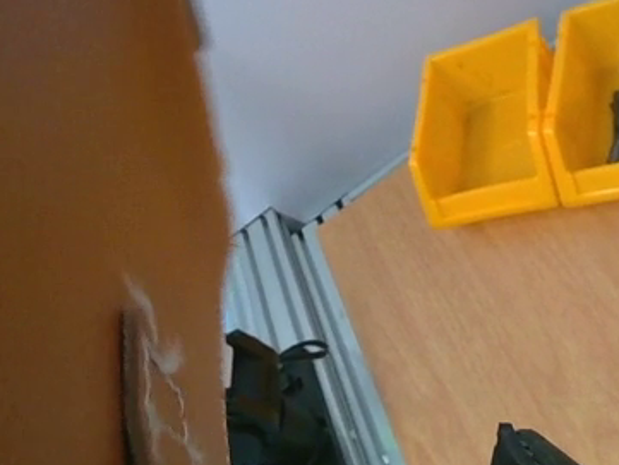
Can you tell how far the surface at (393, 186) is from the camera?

0.729 metres

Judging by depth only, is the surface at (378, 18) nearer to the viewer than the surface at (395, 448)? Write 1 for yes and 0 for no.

0

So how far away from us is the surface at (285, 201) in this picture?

0.834 metres

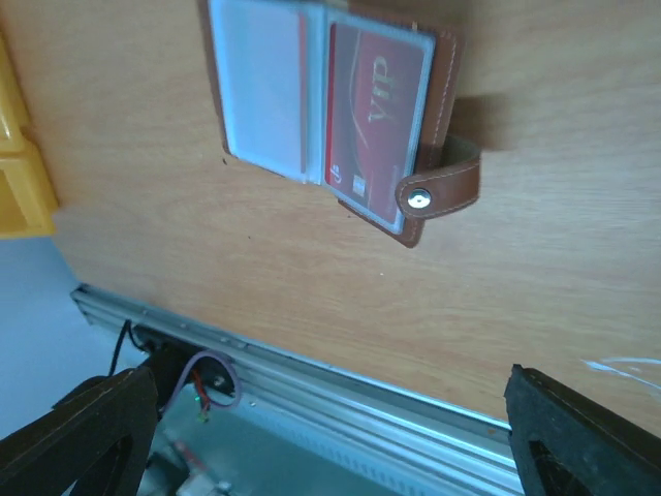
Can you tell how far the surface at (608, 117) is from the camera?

0.153 metres

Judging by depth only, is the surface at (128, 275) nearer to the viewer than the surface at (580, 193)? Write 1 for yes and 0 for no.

0

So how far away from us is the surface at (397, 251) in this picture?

0.248 metres

